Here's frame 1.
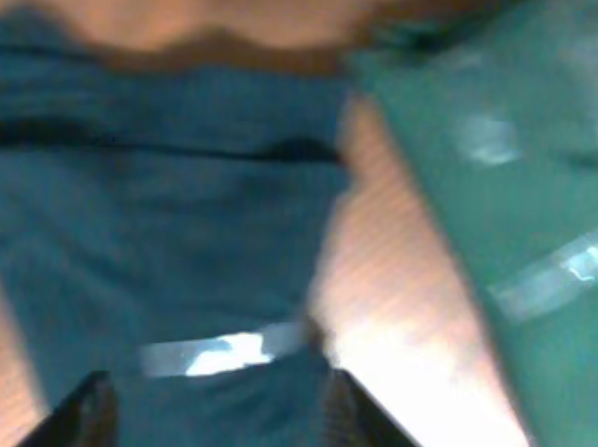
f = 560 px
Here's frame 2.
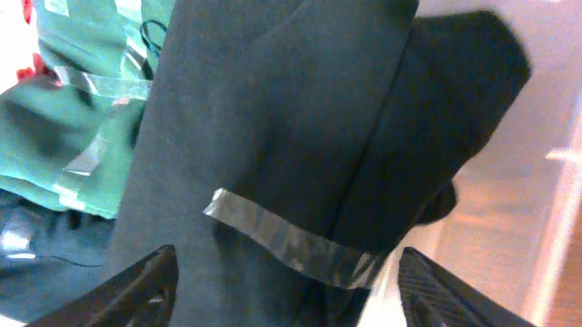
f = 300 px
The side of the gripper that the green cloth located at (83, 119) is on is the left.
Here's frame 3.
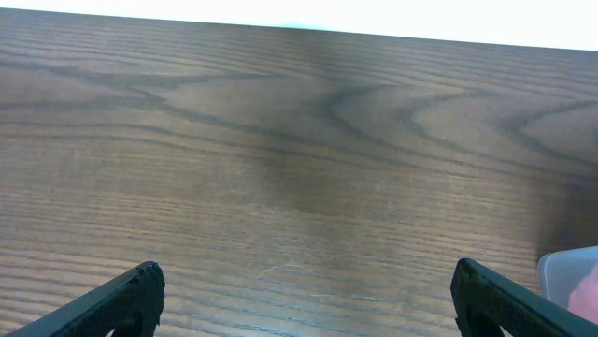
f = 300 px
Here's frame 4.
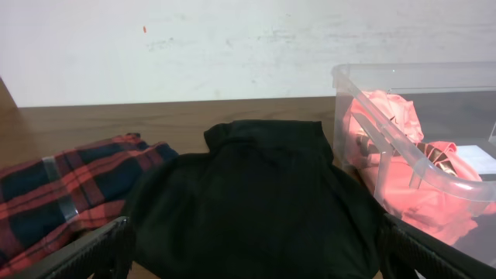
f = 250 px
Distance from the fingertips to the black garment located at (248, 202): 185 mm.
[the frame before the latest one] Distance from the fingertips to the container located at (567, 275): 276 mm.
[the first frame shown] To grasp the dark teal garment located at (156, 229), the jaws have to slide left.
